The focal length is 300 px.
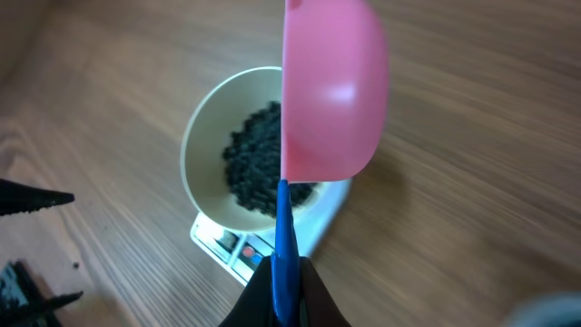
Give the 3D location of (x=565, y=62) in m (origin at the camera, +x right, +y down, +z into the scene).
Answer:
(0.281, -0.102, 0.295)

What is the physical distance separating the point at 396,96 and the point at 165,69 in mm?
384

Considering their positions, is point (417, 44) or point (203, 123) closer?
point (203, 123)

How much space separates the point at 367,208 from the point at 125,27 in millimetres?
572

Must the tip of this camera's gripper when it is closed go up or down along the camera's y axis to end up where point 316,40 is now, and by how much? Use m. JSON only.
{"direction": "up", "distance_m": 0.079}

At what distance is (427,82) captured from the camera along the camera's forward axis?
0.340 m

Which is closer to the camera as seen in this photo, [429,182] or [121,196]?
[429,182]

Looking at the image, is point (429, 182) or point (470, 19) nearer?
point (429, 182)

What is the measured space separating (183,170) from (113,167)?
26.6 cm

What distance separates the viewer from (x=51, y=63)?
64.6 cm

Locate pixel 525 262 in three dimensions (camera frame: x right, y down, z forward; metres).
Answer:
(0.222, 0.092, 0.272)

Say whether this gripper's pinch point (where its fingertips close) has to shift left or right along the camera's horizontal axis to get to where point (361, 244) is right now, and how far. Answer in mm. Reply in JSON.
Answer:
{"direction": "right", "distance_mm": 83}

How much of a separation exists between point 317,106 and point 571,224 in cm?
30.4

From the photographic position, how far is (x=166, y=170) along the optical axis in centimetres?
45.6

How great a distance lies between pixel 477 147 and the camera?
0.307 metres

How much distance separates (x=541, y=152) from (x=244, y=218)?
0.304 meters

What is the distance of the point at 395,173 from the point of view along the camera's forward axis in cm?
33.1

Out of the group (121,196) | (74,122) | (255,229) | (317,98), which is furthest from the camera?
(74,122)

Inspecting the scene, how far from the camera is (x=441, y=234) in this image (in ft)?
0.989

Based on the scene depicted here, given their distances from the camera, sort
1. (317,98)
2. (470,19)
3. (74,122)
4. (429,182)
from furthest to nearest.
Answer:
(74,122) > (470,19) > (429,182) > (317,98)

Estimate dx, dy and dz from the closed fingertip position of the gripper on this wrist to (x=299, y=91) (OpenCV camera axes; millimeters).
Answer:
(4, -61, 11)

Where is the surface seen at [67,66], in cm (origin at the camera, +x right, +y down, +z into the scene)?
(-46.7, -20.5, 61.9)

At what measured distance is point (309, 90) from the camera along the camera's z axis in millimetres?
106

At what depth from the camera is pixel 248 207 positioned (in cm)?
33.2

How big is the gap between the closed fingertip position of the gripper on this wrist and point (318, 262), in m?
0.262

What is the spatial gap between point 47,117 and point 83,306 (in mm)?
394

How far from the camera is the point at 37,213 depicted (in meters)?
0.551
